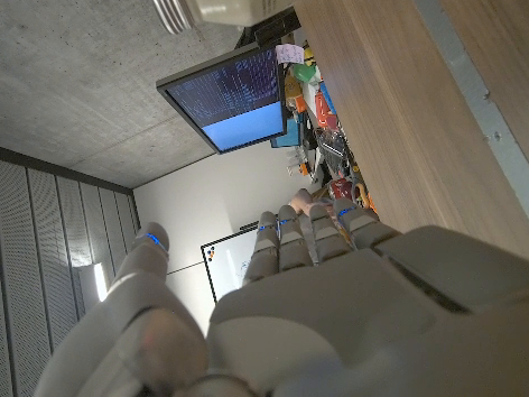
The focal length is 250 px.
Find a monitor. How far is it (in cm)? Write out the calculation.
Position in the image: (224, 93)
Edges: (185, 119), (283, 83)
Size in pixels = √((283 − 185)² + (119 − 83)²) = 104 px
Actual size ≈ 36.9 cm
Depth = focal length × actual size / size in pixels = 250 × 36.9 / 104 = 88.7 cm
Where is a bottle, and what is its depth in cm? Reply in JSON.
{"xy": [187, 9], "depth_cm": 14.3}
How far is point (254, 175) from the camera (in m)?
2.27
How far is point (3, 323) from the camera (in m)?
1.21
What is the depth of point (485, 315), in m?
0.05
